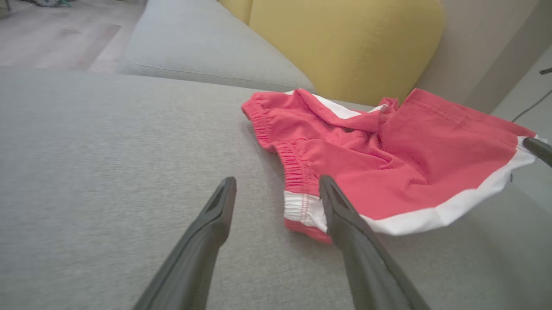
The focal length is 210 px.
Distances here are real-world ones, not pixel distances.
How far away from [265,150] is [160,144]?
0.365 feet

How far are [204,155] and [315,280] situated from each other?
0.15 meters

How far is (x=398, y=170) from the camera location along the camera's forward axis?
0.732 feet

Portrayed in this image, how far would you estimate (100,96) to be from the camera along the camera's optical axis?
250 millimetres

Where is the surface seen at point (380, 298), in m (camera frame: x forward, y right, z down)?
(0.055, 0.028, 0.036)

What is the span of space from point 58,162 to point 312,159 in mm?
212

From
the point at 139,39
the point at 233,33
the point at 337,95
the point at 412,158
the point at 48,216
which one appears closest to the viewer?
the point at 48,216

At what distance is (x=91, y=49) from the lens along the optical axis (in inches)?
47.67

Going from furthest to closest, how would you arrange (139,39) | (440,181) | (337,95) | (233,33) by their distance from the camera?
(233,33)
(337,95)
(139,39)
(440,181)

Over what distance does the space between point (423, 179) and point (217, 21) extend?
3.722 feet

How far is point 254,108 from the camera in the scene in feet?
0.81

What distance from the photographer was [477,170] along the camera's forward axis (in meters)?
0.21

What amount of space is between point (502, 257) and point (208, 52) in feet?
2.32

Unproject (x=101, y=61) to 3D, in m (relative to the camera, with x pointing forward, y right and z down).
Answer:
(1.133, -0.969, -0.574)

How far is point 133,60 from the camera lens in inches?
18.45

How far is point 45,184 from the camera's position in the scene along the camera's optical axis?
5.81 inches

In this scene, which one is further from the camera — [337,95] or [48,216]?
[337,95]

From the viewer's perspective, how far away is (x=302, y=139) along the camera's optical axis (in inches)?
9.37

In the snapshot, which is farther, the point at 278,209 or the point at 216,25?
the point at 216,25

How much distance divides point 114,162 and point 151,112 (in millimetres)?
92

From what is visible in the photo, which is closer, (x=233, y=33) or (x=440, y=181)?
(x=440, y=181)

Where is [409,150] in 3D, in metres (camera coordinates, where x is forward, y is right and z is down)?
(0.254, 0.161, -0.018)

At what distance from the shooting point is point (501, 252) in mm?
258
